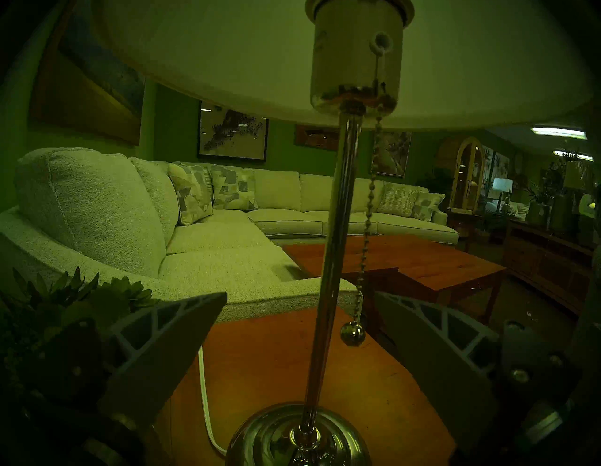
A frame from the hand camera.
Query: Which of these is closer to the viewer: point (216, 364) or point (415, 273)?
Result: point (216, 364)
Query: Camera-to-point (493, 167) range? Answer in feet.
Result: 14.5
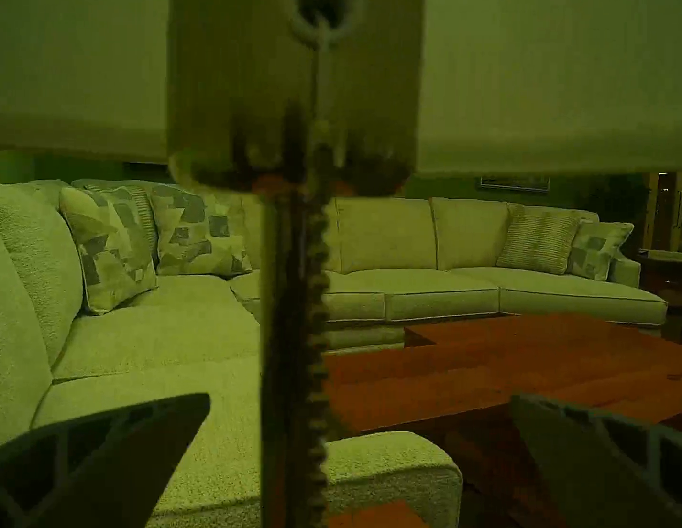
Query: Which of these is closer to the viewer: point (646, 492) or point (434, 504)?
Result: point (646, 492)
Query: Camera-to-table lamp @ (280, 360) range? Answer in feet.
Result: 0.3
